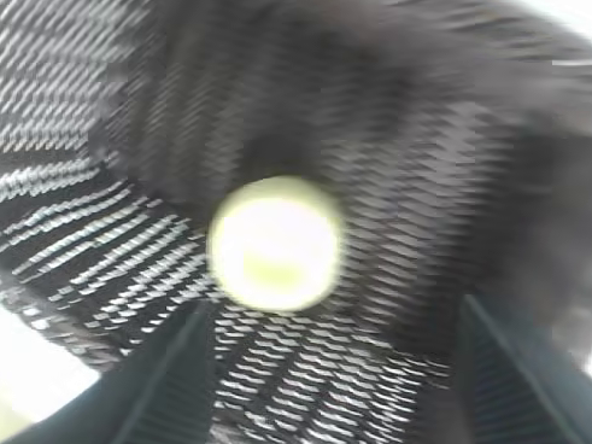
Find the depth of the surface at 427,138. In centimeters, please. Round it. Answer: 26cm
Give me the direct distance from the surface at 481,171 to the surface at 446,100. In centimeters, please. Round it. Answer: 3cm
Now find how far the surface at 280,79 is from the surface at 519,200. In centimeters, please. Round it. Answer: 12cm
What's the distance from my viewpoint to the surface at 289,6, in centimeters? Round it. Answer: 27cm
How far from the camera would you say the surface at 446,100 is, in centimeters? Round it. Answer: 26cm
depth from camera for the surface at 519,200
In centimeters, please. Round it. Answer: 25cm
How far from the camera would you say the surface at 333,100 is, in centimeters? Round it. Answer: 27cm
